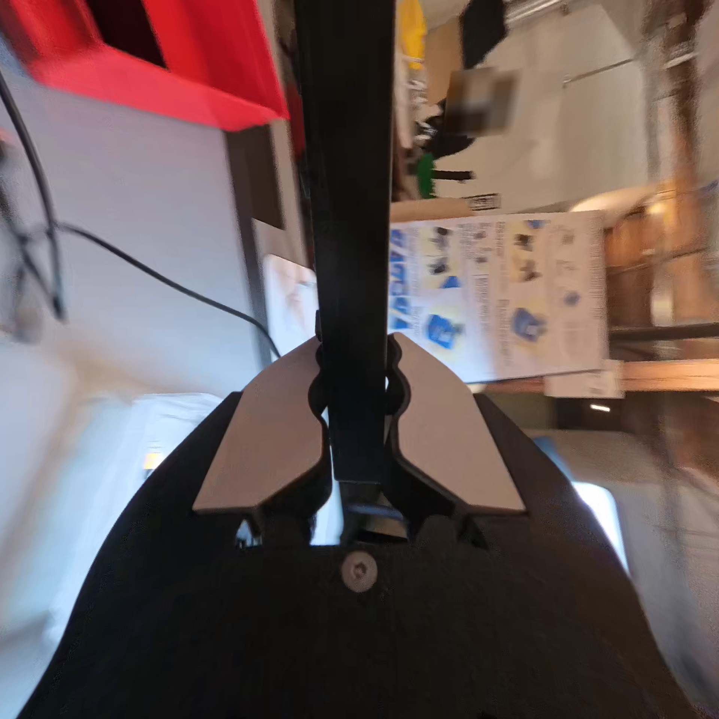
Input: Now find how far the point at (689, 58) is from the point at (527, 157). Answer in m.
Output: I'd say 1.485 m.
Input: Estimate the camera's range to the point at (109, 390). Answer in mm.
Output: It's roughly 316 mm from the lens.
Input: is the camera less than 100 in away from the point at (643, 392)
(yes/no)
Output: No
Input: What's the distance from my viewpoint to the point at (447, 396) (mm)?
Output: It's 93 mm away.
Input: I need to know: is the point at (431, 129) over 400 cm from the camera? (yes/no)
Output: No
